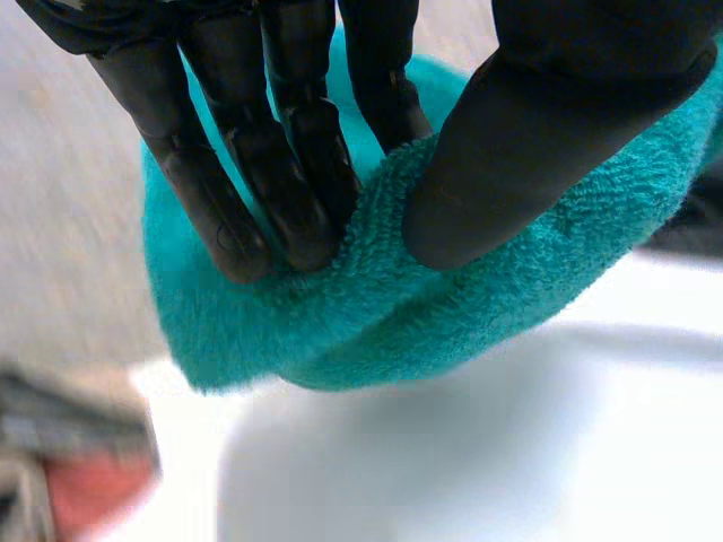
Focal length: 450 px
The camera is separated from pixel (43, 114) by 58.1 centimeters.
Weighing pixel (96, 204) against pixel (333, 498) for camera distance, the nearer is pixel (333, 498).
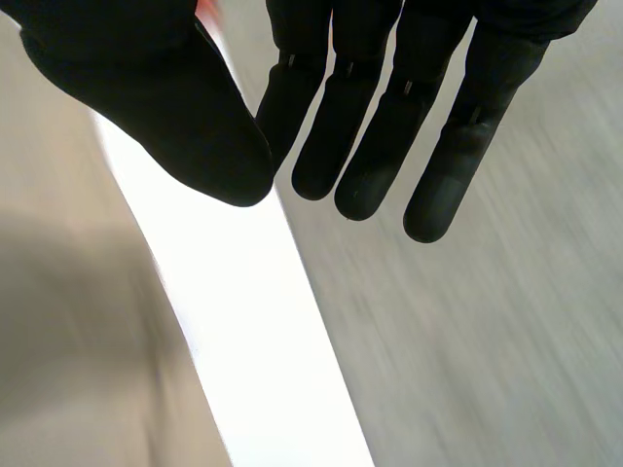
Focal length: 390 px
The camera is separated from pixel (130, 424) by 24.5 centimeters.
Weighing pixel (440, 432) against the tan cloth near (57, 321) for camera distance, the nearer is the tan cloth near (57, 321).
